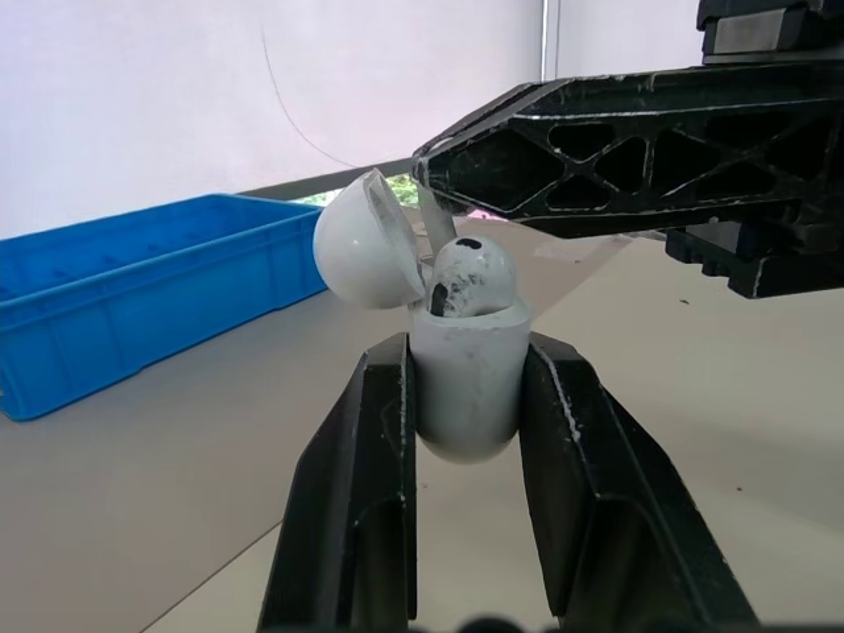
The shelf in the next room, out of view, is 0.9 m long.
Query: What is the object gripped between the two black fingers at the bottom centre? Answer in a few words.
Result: An open white earbud case
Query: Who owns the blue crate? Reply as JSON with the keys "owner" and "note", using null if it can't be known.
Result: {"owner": null, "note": "The photo doesn't show who owns the crate."}
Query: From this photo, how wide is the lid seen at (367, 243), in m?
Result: The lid seen at (367, 243): about 0.016 m.
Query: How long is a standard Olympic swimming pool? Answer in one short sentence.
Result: A standard Olympic swimming pool is 50 metres long.
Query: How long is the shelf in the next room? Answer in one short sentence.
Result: The shelf in the next room is 0.9 m long.
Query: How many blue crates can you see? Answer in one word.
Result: One
